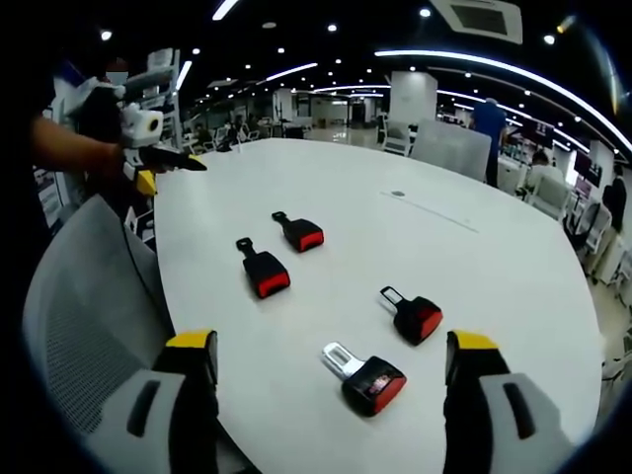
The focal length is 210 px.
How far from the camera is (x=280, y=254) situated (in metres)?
0.34

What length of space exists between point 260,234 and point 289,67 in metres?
6.91

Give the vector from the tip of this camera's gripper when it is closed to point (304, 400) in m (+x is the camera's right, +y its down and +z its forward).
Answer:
(-0.022, 0.087, 0.032)

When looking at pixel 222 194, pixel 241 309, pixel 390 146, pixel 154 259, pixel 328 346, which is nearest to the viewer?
pixel 328 346

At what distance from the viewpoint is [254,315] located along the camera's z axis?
0.24 m

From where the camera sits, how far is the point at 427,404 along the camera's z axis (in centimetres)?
14.2

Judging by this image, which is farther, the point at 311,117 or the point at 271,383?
the point at 311,117

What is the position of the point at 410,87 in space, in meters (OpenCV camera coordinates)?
(2.239, -4.024, 3.924)

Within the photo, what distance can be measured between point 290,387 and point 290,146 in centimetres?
133.4

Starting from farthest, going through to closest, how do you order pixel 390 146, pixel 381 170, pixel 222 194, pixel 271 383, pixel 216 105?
1. pixel 216 105
2. pixel 390 146
3. pixel 381 170
4. pixel 222 194
5. pixel 271 383

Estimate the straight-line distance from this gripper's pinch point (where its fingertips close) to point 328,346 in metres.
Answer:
0.10

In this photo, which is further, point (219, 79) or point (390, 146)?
point (219, 79)

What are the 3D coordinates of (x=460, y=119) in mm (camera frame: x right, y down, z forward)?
(4132, -3721, 4457)

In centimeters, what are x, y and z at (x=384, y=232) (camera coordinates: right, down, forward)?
(11.9, -2.1, 39.4)

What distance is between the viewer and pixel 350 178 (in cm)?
67.1

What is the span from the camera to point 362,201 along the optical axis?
50.9 cm

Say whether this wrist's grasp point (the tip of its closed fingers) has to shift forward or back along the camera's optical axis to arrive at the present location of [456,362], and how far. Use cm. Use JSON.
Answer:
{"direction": "back", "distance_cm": 5.5}

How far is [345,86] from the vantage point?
5.36 meters

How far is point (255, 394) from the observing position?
158 millimetres

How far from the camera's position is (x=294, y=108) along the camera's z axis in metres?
5.84

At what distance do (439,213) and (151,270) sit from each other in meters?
0.66

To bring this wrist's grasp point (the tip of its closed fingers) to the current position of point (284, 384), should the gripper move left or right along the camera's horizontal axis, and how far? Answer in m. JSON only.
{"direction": "left", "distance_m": 0.042}

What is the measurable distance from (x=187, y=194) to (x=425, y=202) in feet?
2.52

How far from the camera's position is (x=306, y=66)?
4.59 metres

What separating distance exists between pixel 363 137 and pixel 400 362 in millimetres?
5990

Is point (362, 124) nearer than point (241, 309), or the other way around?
point (241, 309)

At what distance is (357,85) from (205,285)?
7182 mm
